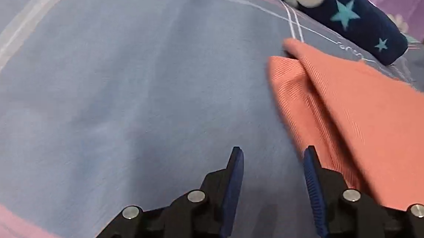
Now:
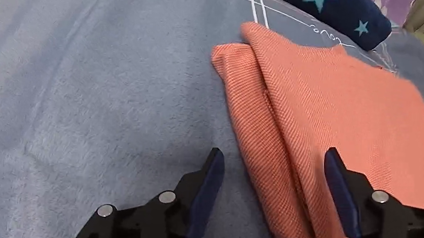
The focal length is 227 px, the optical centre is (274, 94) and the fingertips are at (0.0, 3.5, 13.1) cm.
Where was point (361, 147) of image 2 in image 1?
[381, 152]
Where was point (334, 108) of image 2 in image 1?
[359, 115]
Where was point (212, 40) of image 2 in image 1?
[263, 52]
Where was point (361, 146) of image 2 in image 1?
[380, 152]
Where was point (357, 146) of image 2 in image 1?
[377, 151]
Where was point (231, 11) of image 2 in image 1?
[274, 29]
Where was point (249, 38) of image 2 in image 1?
[292, 53]
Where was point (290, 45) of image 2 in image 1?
[323, 59]
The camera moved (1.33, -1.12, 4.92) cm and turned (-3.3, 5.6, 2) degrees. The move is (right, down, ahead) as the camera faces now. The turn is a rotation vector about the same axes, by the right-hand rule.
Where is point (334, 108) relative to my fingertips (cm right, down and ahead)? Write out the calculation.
Same point in image 1: (359, 115)
Lens distortion: too large to triangulate
Estimated depth: about 17.0 cm
Right of the camera = (x - centre x) * depth / focal length = (334 - 274) * 17.0 / 227 = 4.5 cm
Down from the camera = (y - centre y) * depth / focal length = (108 - 94) * 17.0 / 227 = 1.0 cm
Offset = (right, down, depth) - fingertips = (4.5, 1.0, 17.0) - (0.0, 3.5, 13.1) = (4.5, -2.5, 3.9) cm
Would closing now pinch that exact spot? no
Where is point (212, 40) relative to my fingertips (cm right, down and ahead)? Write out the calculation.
Same point in image 1: (263, 52)
Lens distortion: too large to triangulate
Estimated depth: about 15.9 cm
Right of the camera: about -4.6 cm
Down from the camera: about -4.0 cm
Offset = (right, down, depth) - fingertips = (-4.6, -4.0, 15.9) - (0.0, 3.5, 13.1) = (-4.6, -7.5, 2.8) cm
Would closing now pinch that exact spot? no
